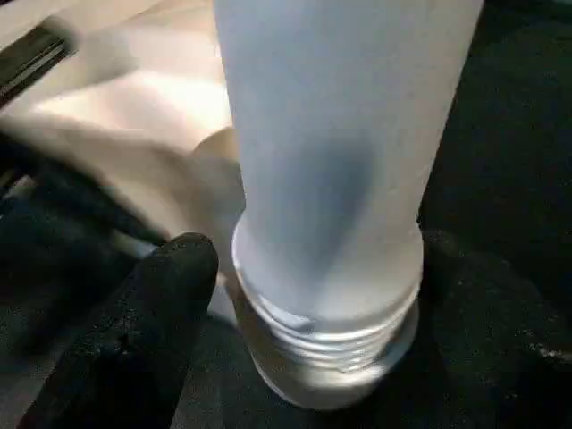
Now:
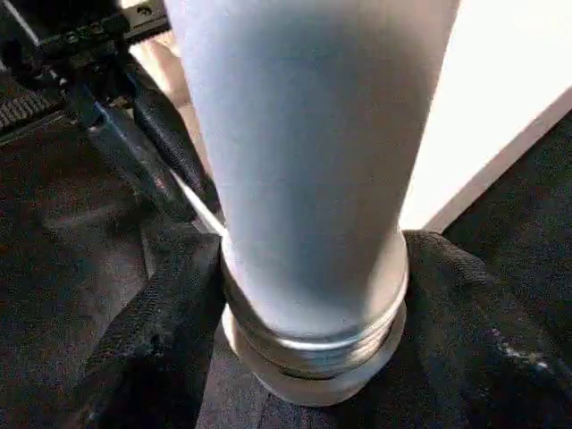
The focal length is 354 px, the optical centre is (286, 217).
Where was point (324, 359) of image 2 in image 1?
on the gripper
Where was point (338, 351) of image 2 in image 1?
on the gripper
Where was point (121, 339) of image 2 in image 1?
on the gripper
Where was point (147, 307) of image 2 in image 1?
on the gripper
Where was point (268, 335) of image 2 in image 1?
on the gripper
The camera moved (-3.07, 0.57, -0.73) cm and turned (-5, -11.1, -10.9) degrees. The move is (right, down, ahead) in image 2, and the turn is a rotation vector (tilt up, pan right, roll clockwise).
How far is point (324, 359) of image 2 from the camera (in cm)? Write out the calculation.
Match in image 1: it moves with the camera, so can't triangulate
Depth by eye ≈ 8.6 cm
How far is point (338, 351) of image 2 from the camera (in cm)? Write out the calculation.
Match in image 1: it moves with the camera, so can't triangulate
Depth by eye ≈ 8.5 cm
